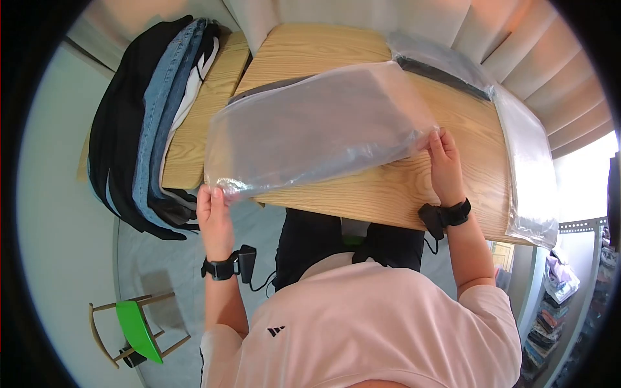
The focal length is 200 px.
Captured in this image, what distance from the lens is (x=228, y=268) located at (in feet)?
1.00

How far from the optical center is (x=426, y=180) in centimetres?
36.3

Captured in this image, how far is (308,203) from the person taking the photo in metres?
0.36

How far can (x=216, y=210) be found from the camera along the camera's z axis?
0.894ft

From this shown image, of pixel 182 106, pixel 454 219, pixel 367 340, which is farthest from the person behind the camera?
pixel 182 106

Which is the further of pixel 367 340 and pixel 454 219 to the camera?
pixel 454 219

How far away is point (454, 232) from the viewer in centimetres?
29.6

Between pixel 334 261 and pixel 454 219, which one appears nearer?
pixel 454 219

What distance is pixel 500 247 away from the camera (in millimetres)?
899

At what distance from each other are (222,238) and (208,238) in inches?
0.95

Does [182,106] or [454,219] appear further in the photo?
[182,106]

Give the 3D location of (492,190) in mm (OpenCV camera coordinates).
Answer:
(428, -29, 357)

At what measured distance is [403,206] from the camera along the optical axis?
0.35 metres

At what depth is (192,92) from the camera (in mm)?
401

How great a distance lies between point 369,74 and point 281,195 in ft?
0.93

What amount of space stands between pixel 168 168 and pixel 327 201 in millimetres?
412

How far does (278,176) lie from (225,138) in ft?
0.41

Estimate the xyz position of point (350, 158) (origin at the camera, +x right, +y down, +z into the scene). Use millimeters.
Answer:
(43, -64, 288)

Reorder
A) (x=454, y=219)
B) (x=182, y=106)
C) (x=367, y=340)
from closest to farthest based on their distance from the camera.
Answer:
(x=367, y=340)
(x=454, y=219)
(x=182, y=106)

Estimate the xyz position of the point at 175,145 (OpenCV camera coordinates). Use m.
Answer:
(-0.380, -0.147, 0.401)

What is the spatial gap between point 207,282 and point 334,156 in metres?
0.30

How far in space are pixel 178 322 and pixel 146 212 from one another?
1212mm

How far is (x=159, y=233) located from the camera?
1.917 ft
